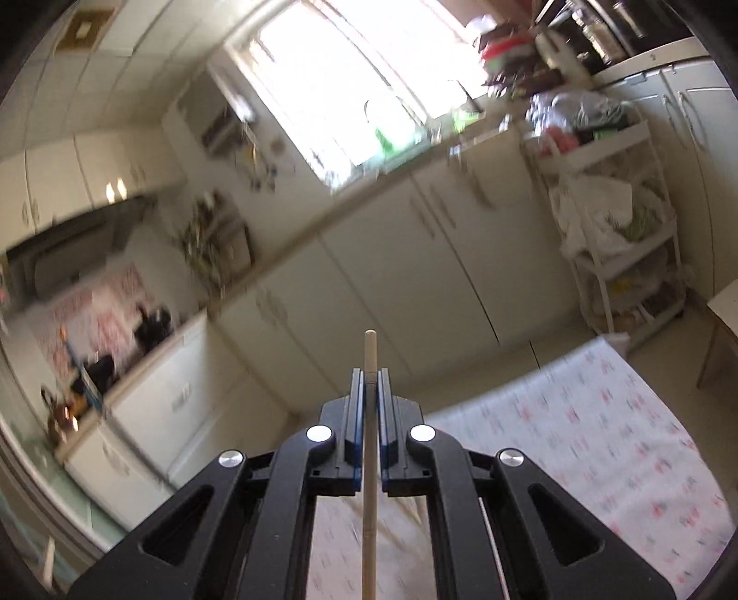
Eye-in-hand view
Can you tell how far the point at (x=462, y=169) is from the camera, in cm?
66 cm
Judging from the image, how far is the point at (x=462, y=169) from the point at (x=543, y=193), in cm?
24 cm
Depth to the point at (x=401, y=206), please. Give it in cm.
84 cm
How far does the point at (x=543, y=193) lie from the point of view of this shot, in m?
0.63 m
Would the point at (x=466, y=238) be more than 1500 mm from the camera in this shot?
No
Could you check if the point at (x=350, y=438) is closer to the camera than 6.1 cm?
No
